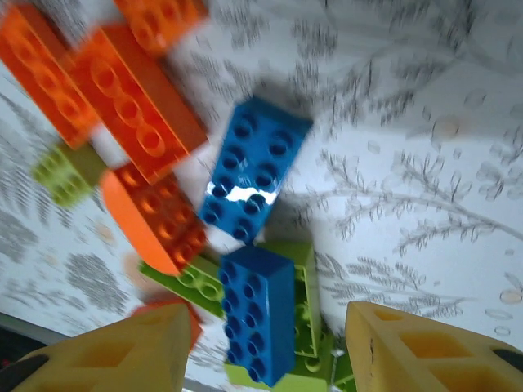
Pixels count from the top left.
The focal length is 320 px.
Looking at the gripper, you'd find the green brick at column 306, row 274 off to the right in this shot.
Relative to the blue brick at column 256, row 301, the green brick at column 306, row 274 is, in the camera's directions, 0.024 meters right, 0.011 meters up and 0.007 meters forward.
